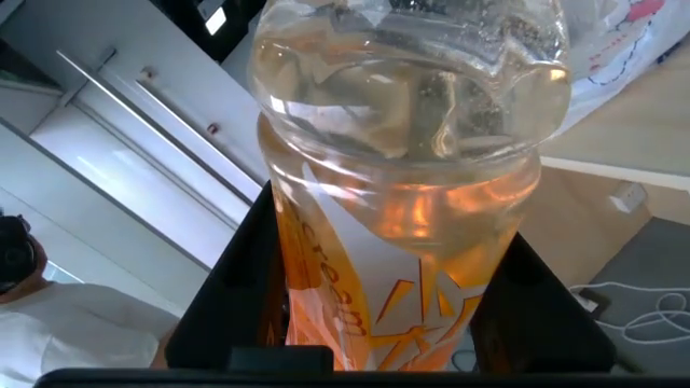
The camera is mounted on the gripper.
i need the depth for the point at 583,290
Give it in m. Answer in a sentence.
The depth is 1.30 m.
What is the depth value of the point at 569,223? Give it in m. Tell me briefly.
Looks like 1.23 m.
Estimate the real-world distance between the point at 665,266 and the point at 556,261. Give it in m. Tell me briefly.
Approximately 0.30 m.
What's the camera depth reading for the point at 556,261? Give it in m. Tell me briefly.
Approximately 1.27 m.
ok so the point at 54,172 and the point at 665,329, which one is further away from the camera in this shot
Answer in a sentence.
The point at 54,172, it's more distant.
